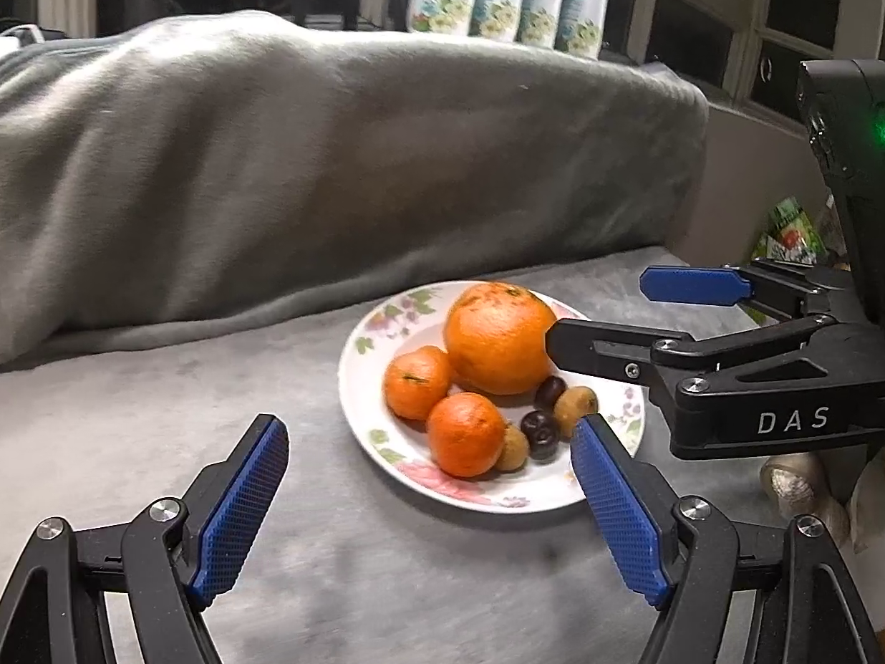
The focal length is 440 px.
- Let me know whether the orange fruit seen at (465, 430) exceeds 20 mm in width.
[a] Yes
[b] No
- [a] Yes
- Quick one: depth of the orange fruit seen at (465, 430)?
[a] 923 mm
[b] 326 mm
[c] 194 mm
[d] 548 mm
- [c] 194 mm
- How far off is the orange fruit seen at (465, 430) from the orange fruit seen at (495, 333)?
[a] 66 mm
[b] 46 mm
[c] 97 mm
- [a] 66 mm
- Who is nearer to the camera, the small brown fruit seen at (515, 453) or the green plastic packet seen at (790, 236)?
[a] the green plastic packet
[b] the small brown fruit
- [b] the small brown fruit
